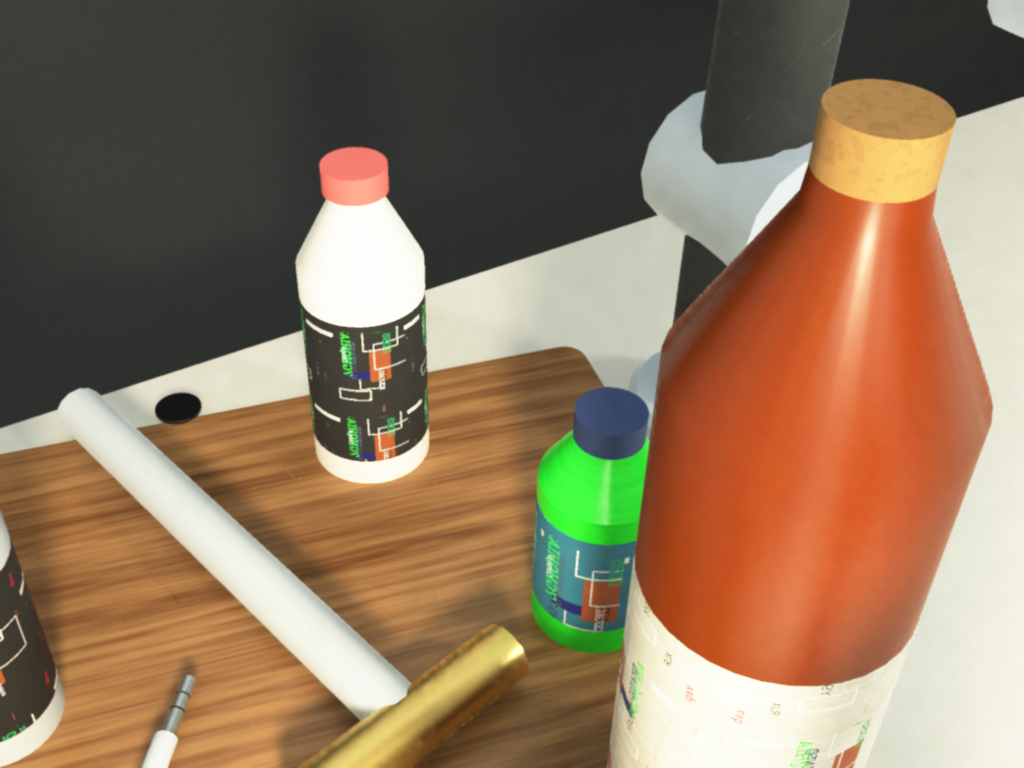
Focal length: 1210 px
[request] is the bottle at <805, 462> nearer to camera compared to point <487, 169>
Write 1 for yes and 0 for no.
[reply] 1
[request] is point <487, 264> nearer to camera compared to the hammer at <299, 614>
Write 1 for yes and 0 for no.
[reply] 0
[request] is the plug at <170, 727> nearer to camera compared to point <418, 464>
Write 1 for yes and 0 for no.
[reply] 1
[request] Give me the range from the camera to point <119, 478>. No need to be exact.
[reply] Somewhere near 60 cm.
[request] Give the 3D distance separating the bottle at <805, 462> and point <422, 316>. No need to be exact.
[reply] Around 31 cm, point to point.
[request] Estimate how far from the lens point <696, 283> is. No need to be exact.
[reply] That's 57 cm.
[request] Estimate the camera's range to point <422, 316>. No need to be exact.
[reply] 58 cm from the camera.
